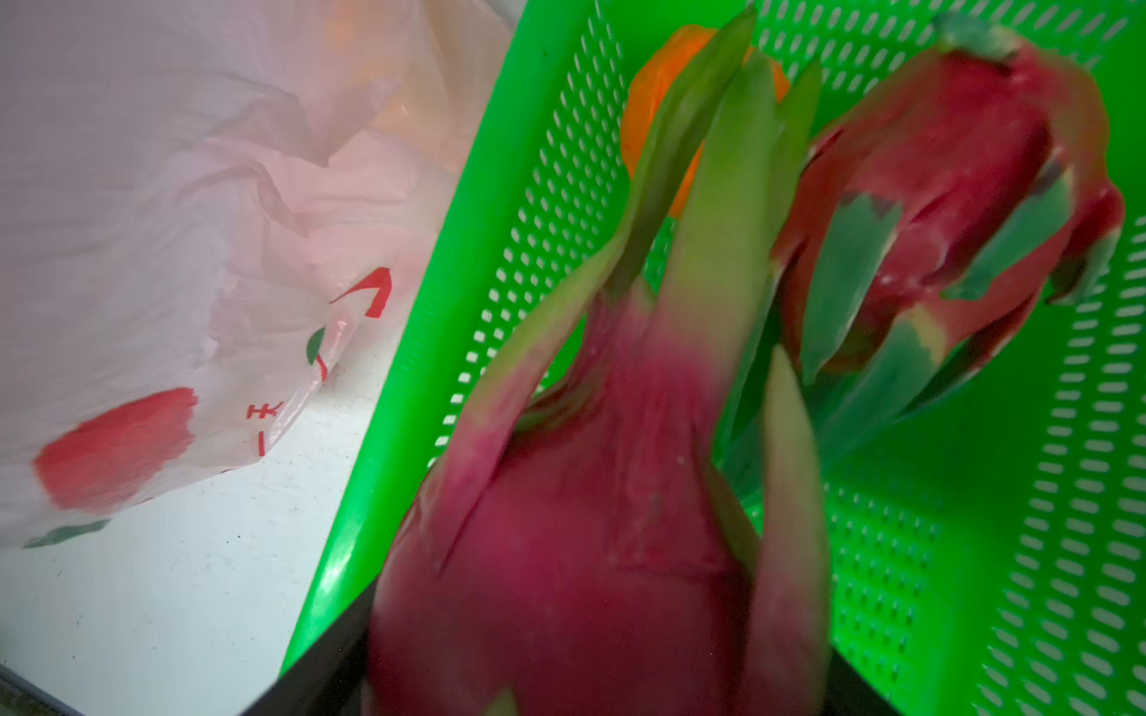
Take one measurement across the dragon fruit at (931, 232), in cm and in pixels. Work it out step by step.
Real span ≈ 9.3 cm
Edge pixels: (847, 113), (1008, 341)
Span in pixels = sqrt((1008 - 847)^2 + (341 - 113)^2) = 279 px
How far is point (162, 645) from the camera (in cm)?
23.6
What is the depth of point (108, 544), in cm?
25.0
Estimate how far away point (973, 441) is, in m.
0.181
